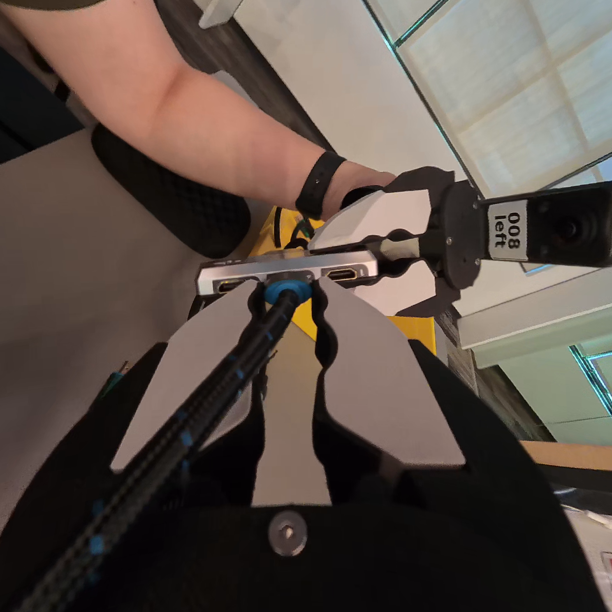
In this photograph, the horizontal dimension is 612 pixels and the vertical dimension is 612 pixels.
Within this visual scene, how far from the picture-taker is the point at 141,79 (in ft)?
0.887

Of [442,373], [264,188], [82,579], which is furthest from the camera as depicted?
[264,188]

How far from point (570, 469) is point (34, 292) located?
542 millimetres

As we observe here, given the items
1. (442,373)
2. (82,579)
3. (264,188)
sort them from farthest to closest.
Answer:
(264,188) → (442,373) → (82,579)

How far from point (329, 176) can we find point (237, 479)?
283 mm

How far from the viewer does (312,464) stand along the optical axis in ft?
1.236

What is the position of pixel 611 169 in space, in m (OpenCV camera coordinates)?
(2.222, -0.998, 2.504)

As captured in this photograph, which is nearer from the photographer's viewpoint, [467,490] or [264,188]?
[467,490]

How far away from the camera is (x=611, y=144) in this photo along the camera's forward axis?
2.401m

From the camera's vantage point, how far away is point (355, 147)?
269.9cm

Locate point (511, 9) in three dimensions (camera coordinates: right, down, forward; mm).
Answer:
(1244, -1804, 2047)

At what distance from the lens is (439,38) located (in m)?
2.195

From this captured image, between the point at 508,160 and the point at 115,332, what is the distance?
10.174 ft

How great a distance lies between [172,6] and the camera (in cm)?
184.5

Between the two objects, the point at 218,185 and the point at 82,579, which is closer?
the point at 82,579

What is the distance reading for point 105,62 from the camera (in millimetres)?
251

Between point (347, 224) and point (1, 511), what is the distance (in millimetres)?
258

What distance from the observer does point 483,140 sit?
2538mm

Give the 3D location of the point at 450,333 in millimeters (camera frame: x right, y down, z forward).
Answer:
(1409, 265, 3323)

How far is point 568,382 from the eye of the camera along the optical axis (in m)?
3.951

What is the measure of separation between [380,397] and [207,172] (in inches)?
11.95

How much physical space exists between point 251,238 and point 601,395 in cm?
511.7
